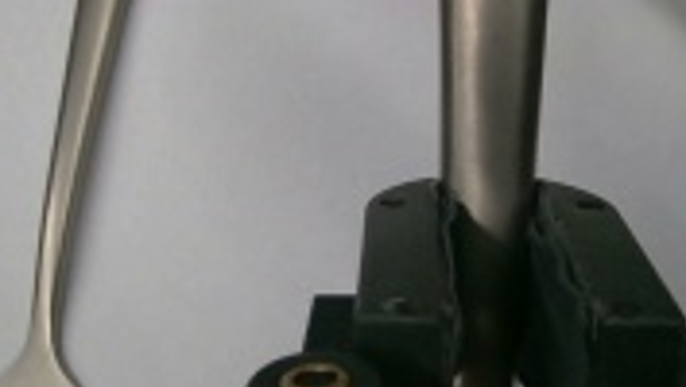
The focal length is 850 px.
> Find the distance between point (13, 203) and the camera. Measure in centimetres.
I'd say 18.4 centimetres.
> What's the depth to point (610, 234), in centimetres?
That's 8.2 centimetres.
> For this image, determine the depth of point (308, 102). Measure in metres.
Its depth is about 0.180 metres.
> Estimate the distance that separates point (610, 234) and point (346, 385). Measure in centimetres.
roughly 3.2 centimetres
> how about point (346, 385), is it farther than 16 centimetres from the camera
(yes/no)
no
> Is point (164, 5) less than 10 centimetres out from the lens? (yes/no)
no
